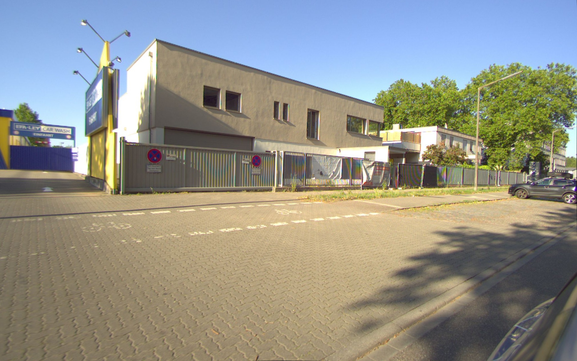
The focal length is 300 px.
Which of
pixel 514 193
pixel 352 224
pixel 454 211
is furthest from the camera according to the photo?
pixel 514 193

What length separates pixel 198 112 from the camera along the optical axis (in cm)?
1785

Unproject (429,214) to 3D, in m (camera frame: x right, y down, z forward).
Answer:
(4.93, 1.22, 10.14)

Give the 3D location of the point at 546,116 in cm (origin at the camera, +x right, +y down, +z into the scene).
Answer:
(3617, -803, 4124)

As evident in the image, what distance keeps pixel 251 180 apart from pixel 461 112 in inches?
2061

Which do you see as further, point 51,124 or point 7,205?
point 51,124

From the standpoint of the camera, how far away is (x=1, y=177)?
15.6m

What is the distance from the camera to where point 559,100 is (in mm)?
42180

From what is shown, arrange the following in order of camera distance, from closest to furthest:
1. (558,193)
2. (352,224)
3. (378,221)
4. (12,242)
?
(12,242), (352,224), (378,221), (558,193)

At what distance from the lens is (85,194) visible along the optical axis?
35.4 feet

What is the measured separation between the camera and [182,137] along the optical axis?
57.8ft

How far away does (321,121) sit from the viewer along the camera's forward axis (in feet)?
80.4

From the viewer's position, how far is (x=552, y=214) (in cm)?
1227

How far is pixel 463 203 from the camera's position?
14.2 metres

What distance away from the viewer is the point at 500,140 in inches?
2014

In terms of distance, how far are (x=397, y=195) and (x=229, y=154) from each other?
8757mm

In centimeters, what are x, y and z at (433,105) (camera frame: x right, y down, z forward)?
(2672, -1229, 5352)

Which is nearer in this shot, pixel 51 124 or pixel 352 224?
pixel 352 224

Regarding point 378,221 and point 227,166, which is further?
point 227,166

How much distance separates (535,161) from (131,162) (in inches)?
2676

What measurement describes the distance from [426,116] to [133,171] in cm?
5254

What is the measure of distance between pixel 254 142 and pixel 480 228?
15.0 meters

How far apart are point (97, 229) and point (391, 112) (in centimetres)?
6320
